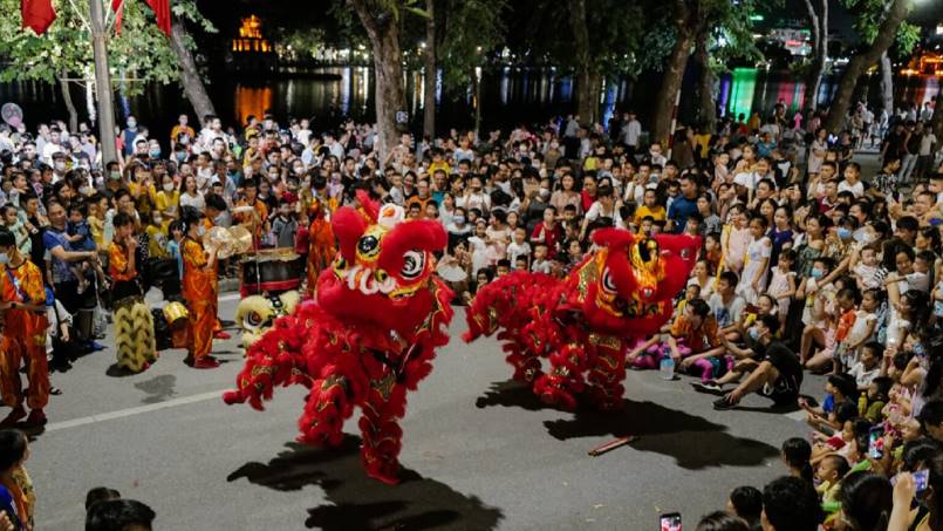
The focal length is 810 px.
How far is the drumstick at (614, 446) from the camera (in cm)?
604.7
